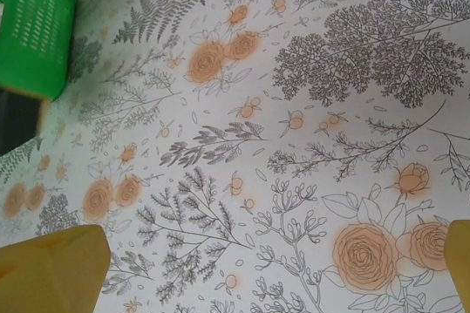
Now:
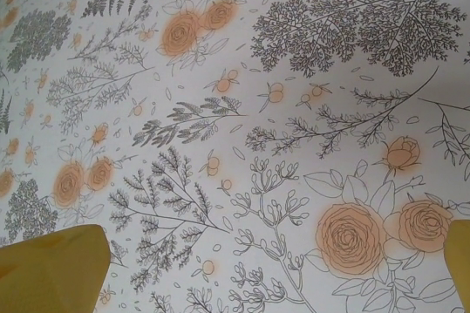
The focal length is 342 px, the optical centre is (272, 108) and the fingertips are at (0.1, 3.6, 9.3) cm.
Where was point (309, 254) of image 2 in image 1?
[327, 270]
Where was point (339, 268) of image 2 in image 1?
[355, 284]
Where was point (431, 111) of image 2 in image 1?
[439, 140]
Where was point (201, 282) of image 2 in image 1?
[224, 295]
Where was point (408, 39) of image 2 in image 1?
[418, 74]
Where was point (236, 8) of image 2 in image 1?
[259, 40]
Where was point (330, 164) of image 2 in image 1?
[346, 187]
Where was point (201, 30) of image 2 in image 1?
[226, 60]
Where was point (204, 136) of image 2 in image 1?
[228, 158]
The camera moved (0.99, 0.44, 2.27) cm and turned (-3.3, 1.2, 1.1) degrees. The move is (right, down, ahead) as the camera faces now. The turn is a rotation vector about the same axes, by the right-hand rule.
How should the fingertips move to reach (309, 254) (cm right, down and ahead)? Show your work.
In image 1: (327, 270)
Lens distortion: small
Corrected for the turn = (327, 270) rotated by (3.3, -1.2, -1.1) degrees = (321, 245)
Parallax in x = 321 - 309 = 12 px
Pixels from centre = 321 - 272 = 49 px
Depth = (focal length * move right - pixels from centre * move ahead) / parallax = (342 * 0.99 - 49 * 2.27) / 12 = (338.58 - 111.23) / 12 = 227.35 / 12 = 18.9 cm
Right of the camera = (x - centre x) * depth / focal length = (309 - 272) * 18.9 / 342 = 2.0 cm
Down from the camera = (y - centre y) * depth / focal length = (254 - 108) * 18.9 / 342 = 8.1 cm
From the fingertips = (right, down, depth) - fingertips = (2.0, 8.1, 18.9) - (0.1, 3.6, 9.3) = (1.9, 4.5, 9.6) cm
If I closed now, would that point be between the fingertips? no
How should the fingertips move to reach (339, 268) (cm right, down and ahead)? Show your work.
In image 1: (355, 284)
Lens distortion: small
Corrected for the turn = (355, 284) rotated by (3.3, -1.2, -1.1) degrees = (348, 258)
Parallax in y = 258 - 268 = -10 px
Pixels from centre = 258 - 108 = 150 px
Depth = (focal length * move down - pixels from centre * move ahead) / parallax = (342 * 0.44 - 150 * 2.27) / (-10) = (150.48 - 340.5) / (-10) = -190.02 / (-10) = 19.0 cm
Right of the camera = (x - centre x) * depth / focal length = (339 - 272) * 19.0 / 342 = 3.7 cm
Down from the camera = (y - centre y) * depth / focal length = (268 - 108) * 19.0 / 342 = 8.9 cm
From the fingertips = (right, down, depth) - fingertips = (3.7, 8.9, 19.0) - (0.1, 3.6, 9.3) = (3.6, 5.3, 9.7) cm
If I closed now, would that point be between the fingertips? no
